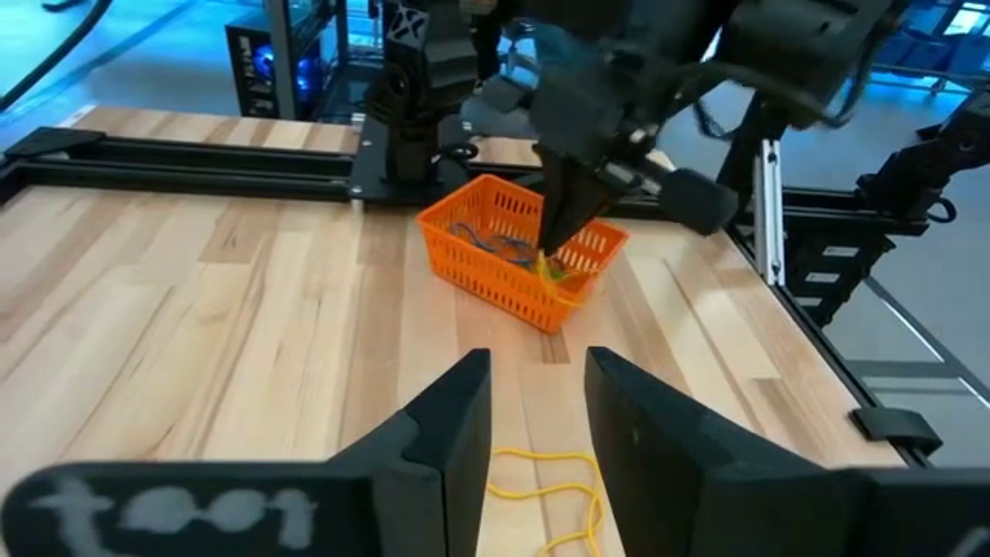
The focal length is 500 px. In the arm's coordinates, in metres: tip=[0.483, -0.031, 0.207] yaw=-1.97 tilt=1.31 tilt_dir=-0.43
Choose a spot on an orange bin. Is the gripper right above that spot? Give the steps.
Orange bin: at (518, 246)
Where the gripper would land: below the image
Error right in the image ≈ 0.029 m
Error up in the image ≈ 0.340 m
Image right, in the arm's axes = (cos(yaw), sin(yaw)) = (cos(-1.97), sin(-1.97)) = (-0.389, -0.921)
Image up, in the arm's axes = (-sin(yaw), cos(yaw)) = (0.921, -0.389)
Move = error right · image right + error up · image up = 0.029 · (-0.389, -0.921) + 0.340 · (0.921, -0.389) = (0.302, -0.159) m
Target = tip + move = (0.483, -0.031) + (0.302, -0.159) = (0.785, -0.190) m
Distance to move = √(0.302² + (-0.159)²) = 0.341 m
Lined up (within 0.02 m)? 0.341 ≥ 0.02, so no
